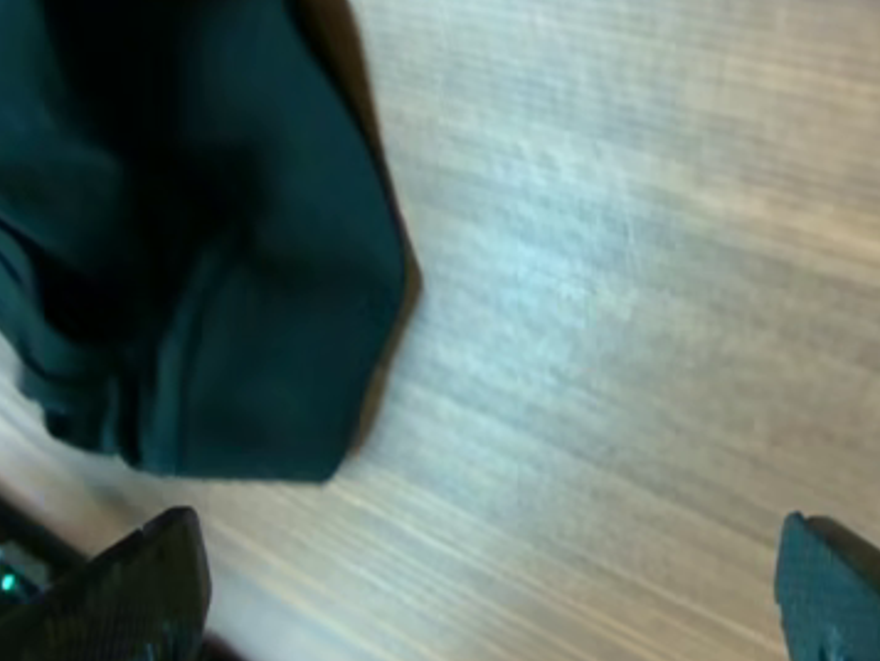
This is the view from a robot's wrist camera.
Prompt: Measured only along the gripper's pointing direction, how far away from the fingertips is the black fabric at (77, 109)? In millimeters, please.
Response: Approximately 126 mm

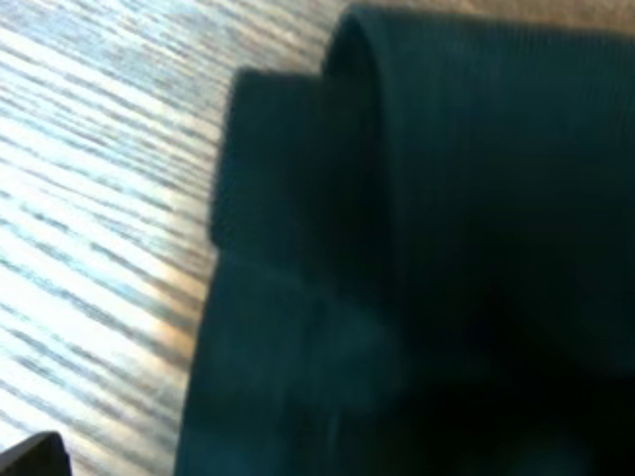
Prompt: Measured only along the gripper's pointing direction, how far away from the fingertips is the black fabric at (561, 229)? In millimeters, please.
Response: Approximately 19 mm

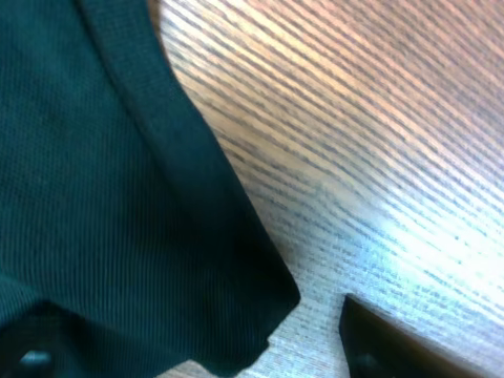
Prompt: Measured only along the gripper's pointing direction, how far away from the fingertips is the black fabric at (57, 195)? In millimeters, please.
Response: Approximately 8 mm

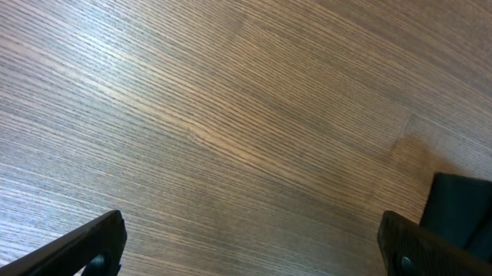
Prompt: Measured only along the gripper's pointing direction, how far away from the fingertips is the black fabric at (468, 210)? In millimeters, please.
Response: Approximately 119 mm

